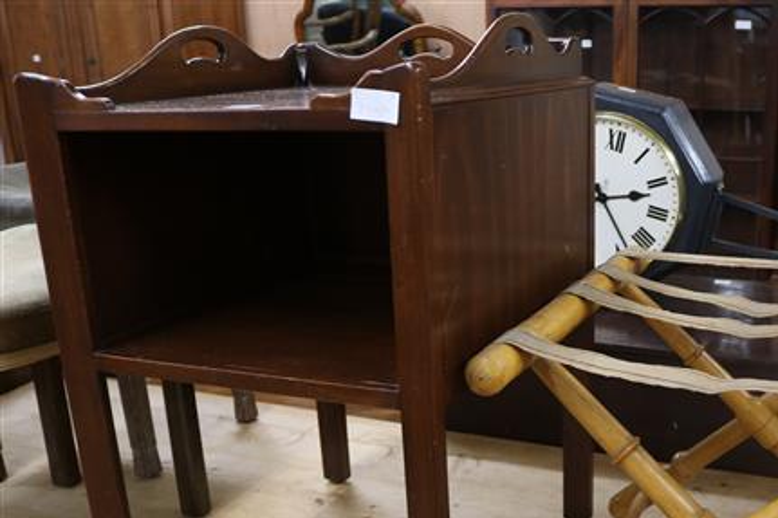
* **proximity winner the beige webbing strap at (724, 387) vs the octagonal clock case at (652, 174):** The beige webbing strap.
* **dist the white clock dial at (634, 186) to the octagonal clock case at (652, 174):** 0.04 m.
